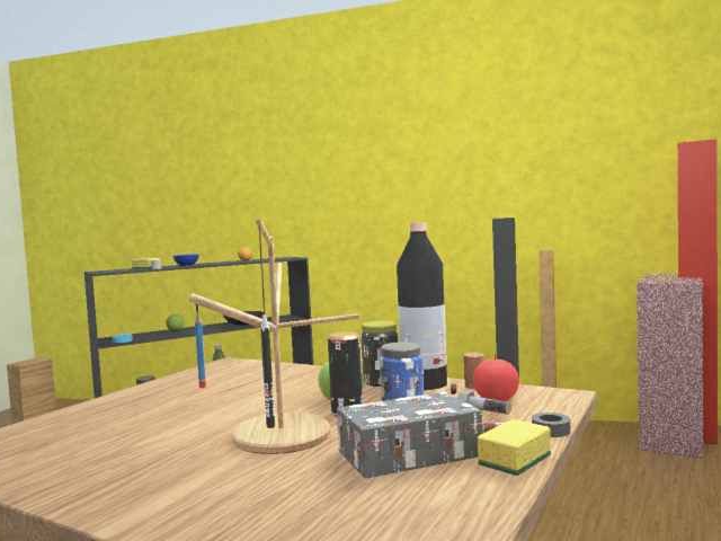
**Compared with the bottle seen at column 423, row 304, is the spot at column 506, row 324 closer to the camera? Reply YES or NO.**
NO

**Please report the distance between the lens and the pencil seen at column 199, row 352. Answer in millimeters.**
I'd say 878 mm.

**From the camera's point of view, which is nearer: the bolt seen at column 484, row 404 or the spot at column 379, row 326?**
It's the bolt seen at column 484, row 404.

**Estimate depth: the spot at column 81, row 438. Answer in millimeters.**
Looks like 922 mm.

**What's the camera's distance to the spot at column 504, row 387, in millimeters?**
About 996 mm.

**Depth of the spot at column 258, row 396 from the viewer, in millimeters?**
I'd say 1123 mm.

